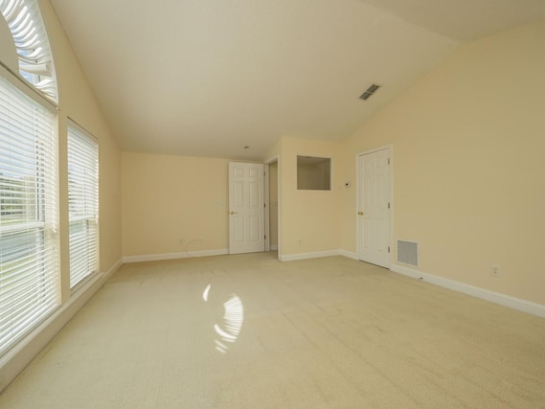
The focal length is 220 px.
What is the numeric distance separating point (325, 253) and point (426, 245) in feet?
6.29

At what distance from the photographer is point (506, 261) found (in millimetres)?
2410

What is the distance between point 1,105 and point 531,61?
15.1 feet

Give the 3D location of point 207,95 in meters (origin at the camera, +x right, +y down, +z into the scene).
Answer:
(-0.92, -1.56, 3.17)

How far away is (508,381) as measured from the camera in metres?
1.35

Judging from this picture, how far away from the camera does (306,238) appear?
4.52 metres

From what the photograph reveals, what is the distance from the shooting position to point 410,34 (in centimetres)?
257

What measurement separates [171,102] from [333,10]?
7.82 ft

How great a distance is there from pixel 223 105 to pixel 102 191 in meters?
2.20

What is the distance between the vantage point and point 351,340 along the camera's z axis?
1785 mm

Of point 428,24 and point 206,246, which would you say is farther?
point 206,246

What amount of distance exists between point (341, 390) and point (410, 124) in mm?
3603

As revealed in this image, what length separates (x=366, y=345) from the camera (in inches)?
67.7

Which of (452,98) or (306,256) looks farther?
(306,256)

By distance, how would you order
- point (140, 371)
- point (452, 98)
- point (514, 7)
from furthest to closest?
point (452, 98)
point (514, 7)
point (140, 371)

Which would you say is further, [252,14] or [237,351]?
[252,14]

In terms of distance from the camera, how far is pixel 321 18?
2.31 metres

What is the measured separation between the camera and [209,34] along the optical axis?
236cm

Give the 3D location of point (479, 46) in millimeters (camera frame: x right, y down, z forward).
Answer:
(2499, -1905, 2598)

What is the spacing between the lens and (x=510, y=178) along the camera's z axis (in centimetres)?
239

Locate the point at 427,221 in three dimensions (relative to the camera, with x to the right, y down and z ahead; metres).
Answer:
(2.28, 0.25, 3.18)

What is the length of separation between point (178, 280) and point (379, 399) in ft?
9.64

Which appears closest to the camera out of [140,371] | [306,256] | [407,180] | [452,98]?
[140,371]
